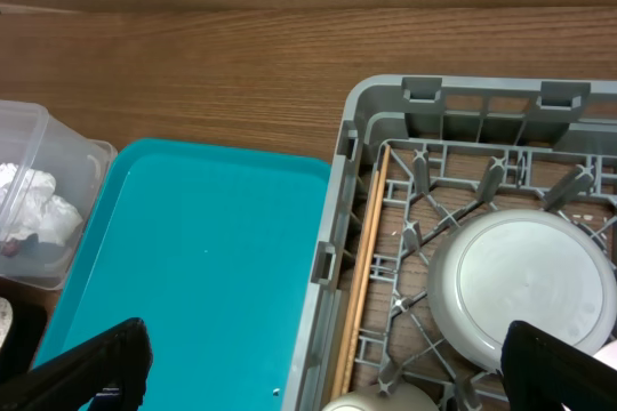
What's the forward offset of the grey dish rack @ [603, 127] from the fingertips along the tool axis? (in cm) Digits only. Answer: 20.0
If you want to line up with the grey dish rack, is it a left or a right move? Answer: right
